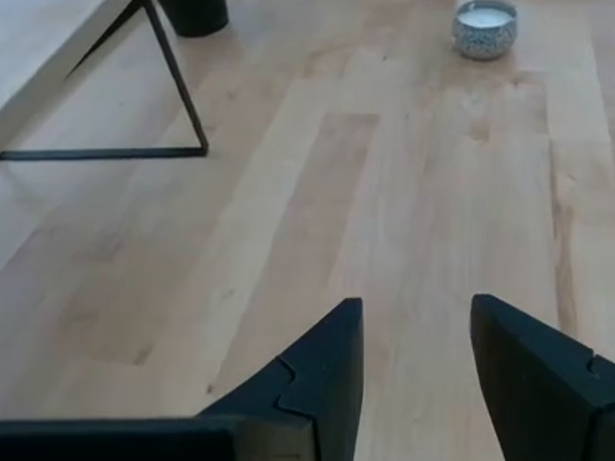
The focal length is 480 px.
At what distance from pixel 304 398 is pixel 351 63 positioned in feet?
1.49

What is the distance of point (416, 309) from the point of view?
11.16 inches

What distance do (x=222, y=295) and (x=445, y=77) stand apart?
288 mm

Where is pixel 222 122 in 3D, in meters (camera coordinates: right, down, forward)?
(-0.075, -0.097, 0.441)

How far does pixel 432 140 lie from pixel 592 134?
12.8cm

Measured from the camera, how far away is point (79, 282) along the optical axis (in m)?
0.34

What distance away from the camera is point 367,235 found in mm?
327

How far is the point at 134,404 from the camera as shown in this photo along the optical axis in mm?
278

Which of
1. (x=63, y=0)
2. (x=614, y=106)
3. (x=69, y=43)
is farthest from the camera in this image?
(x=614, y=106)

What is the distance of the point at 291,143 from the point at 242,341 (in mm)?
183

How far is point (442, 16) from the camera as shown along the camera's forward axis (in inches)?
20.07

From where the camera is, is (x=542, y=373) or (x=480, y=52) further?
(x=480, y=52)

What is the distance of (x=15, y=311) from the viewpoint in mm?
338

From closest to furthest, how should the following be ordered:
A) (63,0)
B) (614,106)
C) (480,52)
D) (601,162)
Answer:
(63,0) < (601,162) < (614,106) < (480,52)

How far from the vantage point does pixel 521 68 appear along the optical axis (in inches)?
16.79

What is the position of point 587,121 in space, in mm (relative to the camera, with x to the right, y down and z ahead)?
(232, -91, 365)

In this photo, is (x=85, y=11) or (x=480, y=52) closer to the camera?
(x=85, y=11)

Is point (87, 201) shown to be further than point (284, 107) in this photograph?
No

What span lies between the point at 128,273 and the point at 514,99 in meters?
0.34

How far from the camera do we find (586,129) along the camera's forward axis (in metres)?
0.36

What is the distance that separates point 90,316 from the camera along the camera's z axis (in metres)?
0.32

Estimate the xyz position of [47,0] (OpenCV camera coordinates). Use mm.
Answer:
(-146, -130, 288)

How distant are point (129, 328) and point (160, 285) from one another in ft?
0.11
